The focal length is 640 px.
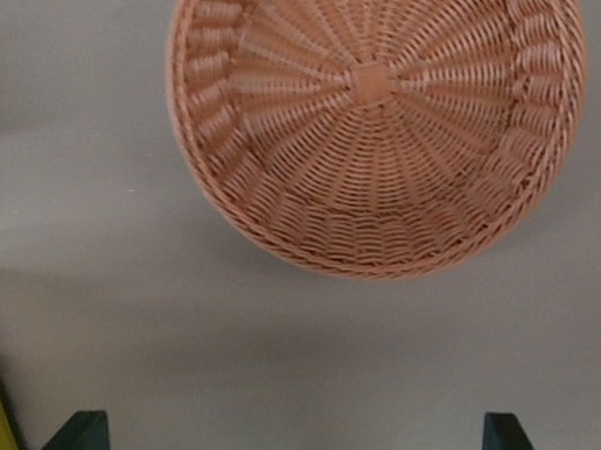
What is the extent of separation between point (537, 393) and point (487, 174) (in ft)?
0.756

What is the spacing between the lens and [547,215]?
1.704ft

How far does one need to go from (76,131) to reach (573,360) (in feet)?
1.571

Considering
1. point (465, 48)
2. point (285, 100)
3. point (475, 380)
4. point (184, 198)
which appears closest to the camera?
point (465, 48)

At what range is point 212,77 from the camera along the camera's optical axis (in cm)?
47.7

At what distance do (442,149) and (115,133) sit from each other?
26.6 cm

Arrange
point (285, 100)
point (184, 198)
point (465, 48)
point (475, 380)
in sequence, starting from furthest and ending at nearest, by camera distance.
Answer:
point (475, 380) → point (184, 198) → point (285, 100) → point (465, 48)

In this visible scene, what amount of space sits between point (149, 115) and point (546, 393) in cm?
43.3

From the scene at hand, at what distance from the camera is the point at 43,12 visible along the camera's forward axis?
0.501 meters

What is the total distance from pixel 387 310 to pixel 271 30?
258 mm

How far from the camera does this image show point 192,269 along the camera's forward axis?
567 millimetres

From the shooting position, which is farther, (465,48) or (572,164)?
(572,164)

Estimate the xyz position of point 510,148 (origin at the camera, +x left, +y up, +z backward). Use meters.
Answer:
(-0.162, 0.060, -0.480)

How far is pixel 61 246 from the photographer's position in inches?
22.46

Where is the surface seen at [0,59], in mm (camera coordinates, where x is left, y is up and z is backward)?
(236, 131, -518)

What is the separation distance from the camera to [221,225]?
1.802 ft

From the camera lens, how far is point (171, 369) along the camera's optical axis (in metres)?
0.605

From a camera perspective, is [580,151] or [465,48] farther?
[580,151]

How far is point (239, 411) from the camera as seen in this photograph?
615 mm

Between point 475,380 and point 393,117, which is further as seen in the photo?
point 475,380

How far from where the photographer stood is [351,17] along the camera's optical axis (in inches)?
18.38

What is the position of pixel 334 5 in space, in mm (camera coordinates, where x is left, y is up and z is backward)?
(-26, 162, -466)

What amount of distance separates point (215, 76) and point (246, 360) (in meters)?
0.264
